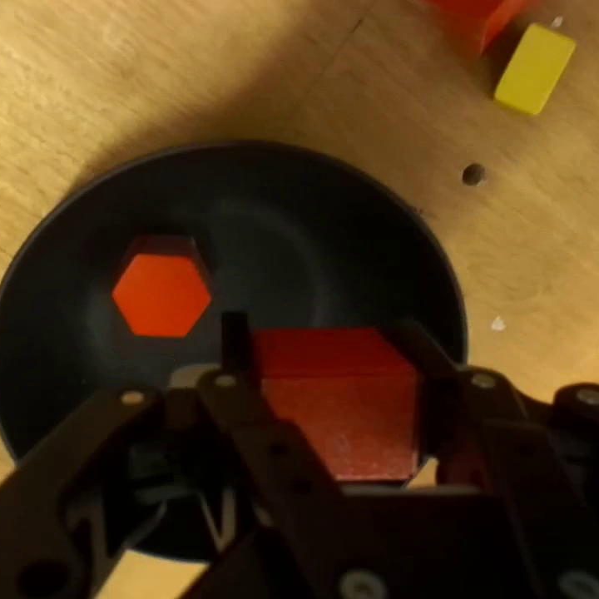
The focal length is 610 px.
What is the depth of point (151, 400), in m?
0.12
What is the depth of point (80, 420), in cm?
11.0
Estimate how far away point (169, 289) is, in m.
0.24
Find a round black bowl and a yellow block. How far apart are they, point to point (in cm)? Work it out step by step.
Round black bowl: pixel (323, 254), depth ≈ 26.4 cm
Yellow block: pixel (530, 77), depth ≈ 22.9 cm
Offset across the image ≈ 9.6 cm
Depth offset = 26.4 - 22.9 = 3.5 cm
Distance = √(offset across the image² + depth offset²) = √(9.6² + 3.5²) = 10.2 cm
